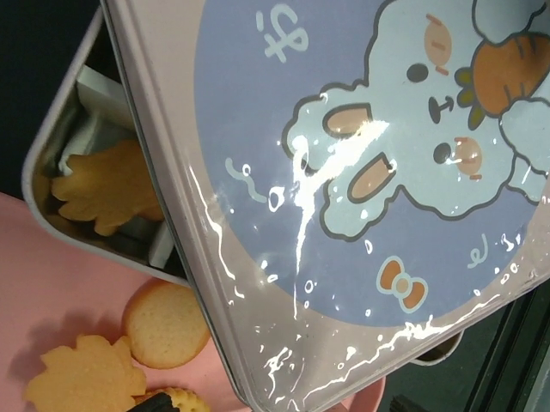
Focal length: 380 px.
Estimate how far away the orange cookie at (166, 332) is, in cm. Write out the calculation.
Real size ≈ 4.0 cm
Opposite edges: (148, 284), (179, 365)
Size in the image = √((179 - 148)² + (365 - 284)²) = 87 px
Depth = focal length · real size / size in the image = 380 · 4.0 / 87 = 17.5 cm
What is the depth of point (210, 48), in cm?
10.4
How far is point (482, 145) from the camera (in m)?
0.15
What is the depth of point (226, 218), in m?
0.11
